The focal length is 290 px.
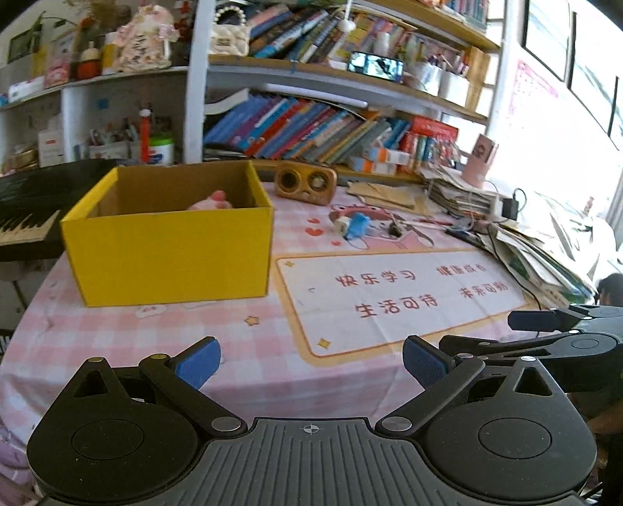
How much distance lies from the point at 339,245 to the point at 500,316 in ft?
1.001

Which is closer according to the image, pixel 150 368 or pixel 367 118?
pixel 150 368

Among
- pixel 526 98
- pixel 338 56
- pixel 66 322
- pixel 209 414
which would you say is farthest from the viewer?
pixel 526 98

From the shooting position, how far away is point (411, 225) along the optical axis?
0.644 meters

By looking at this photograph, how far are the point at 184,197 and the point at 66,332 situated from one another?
297 mm

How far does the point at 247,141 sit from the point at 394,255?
535mm

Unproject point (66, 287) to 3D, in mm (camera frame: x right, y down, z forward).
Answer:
(-345, 26, 298)

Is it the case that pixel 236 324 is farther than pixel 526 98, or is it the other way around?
pixel 526 98

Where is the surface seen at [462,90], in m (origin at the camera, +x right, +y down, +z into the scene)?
(0.485, -0.578, 0.719)

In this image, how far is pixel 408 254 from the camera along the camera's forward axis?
0.521m

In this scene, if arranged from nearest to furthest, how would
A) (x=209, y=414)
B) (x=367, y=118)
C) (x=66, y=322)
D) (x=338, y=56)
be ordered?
(x=209, y=414)
(x=66, y=322)
(x=338, y=56)
(x=367, y=118)

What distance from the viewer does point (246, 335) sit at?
30.4cm

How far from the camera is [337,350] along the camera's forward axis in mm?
306

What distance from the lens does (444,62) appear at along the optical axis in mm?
679

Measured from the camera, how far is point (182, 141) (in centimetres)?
80.2

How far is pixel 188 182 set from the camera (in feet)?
1.451

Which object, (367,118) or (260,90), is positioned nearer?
(260,90)

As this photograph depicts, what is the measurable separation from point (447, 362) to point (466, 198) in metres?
0.788

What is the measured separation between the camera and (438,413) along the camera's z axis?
0.063 metres

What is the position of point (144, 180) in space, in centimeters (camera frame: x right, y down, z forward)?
(-28.1, -14.9, 41.2)

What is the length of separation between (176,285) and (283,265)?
0.166 meters

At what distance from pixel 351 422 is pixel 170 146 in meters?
0.839

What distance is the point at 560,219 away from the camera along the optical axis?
50.96 inches
